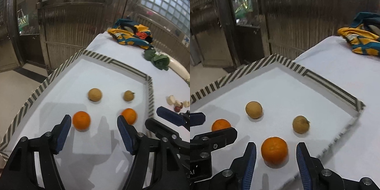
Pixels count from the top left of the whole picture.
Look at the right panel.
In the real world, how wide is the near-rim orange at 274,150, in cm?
~3.3 centimeters
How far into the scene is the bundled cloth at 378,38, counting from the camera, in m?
~0.300 meters
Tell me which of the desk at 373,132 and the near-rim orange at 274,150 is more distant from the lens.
the desk
